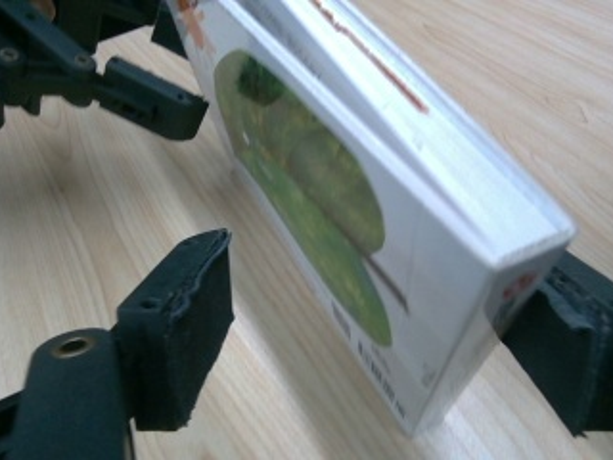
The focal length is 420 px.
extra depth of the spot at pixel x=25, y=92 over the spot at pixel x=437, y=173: 91 mm
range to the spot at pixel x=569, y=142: 244 mm
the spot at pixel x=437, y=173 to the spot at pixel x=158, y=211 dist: 210 mm
